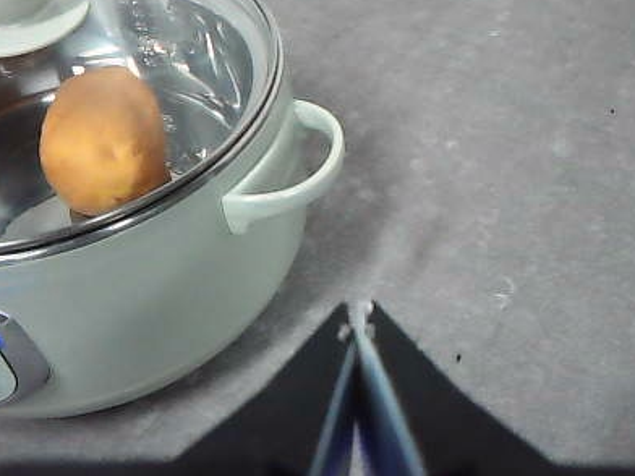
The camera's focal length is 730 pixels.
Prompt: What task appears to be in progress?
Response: Possibly handling food with a pot

Prompt: What distance is there between the spot at pixel (319, 52) and the potato at (104, 138)? No need to be exact.
Response: approx 25cm

Prompt: Check whether the distance from the camera to the spot at pixel (562, 437) is below 23cm.
Response: no

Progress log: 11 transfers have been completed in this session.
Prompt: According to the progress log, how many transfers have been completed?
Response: The log states that 11 transfers have been completed.

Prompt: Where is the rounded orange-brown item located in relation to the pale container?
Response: The rounded orange-brown item is inside the pale container.

Prompt: Range to the pot at (136, 282)? No need to be exact.
Response: It's about 31cm away.

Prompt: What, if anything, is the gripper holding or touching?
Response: Nothing visible

